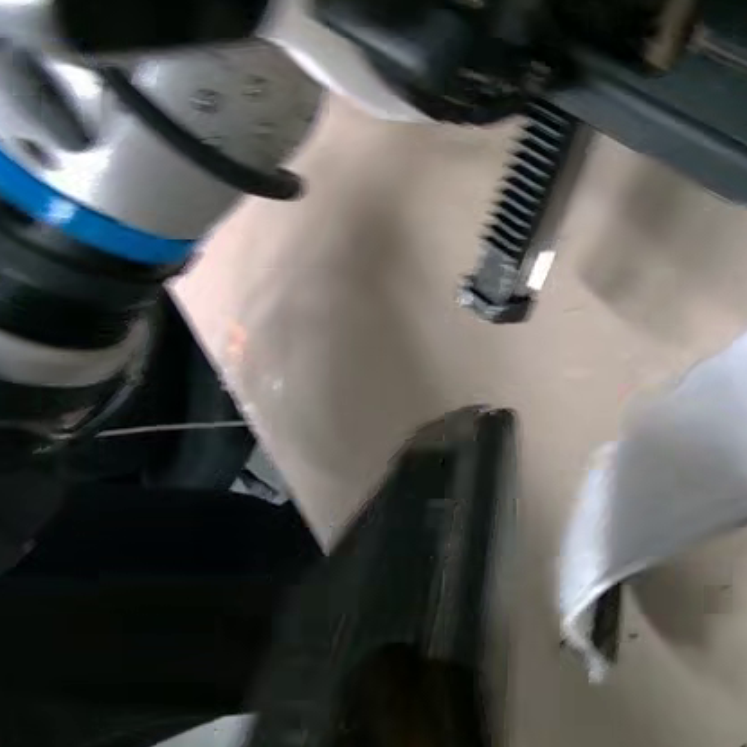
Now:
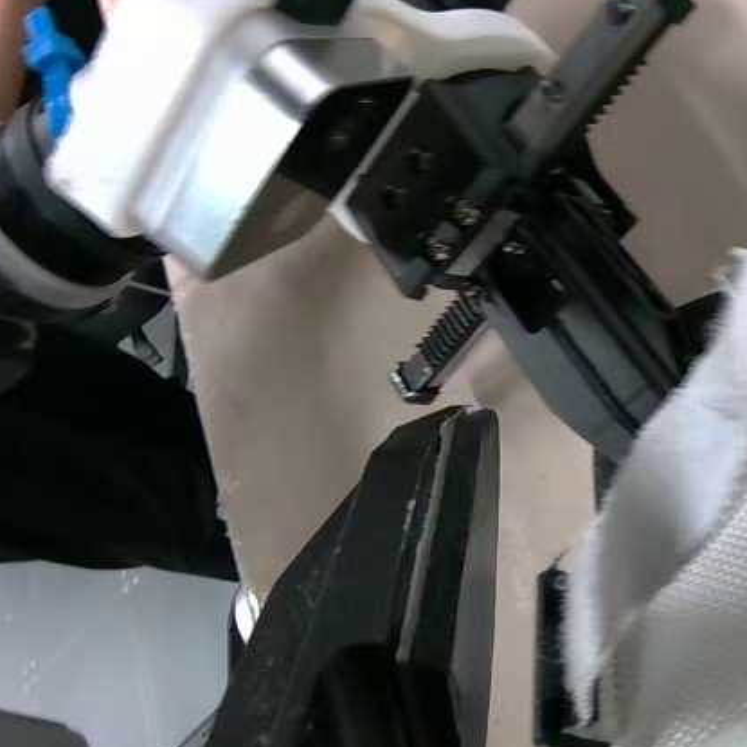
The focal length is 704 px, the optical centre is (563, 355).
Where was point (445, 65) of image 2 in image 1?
out of view
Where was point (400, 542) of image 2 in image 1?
on the gripper
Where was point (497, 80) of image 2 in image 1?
out of view
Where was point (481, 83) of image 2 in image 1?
out of view
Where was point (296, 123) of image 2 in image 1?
out of view
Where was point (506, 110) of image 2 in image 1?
out of view
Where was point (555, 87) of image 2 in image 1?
out of view
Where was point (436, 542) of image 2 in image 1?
on the gripper
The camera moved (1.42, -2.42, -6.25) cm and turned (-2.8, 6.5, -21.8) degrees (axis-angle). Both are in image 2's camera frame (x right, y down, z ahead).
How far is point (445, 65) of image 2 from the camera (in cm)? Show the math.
Same point in image 1: out of view, so can't triangulate
Depth ≈ 14.2 cm
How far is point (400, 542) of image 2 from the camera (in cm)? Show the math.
Same point in image 1: it moves with the camera, so can't triangulate
Depth ≈ 6.5 cm
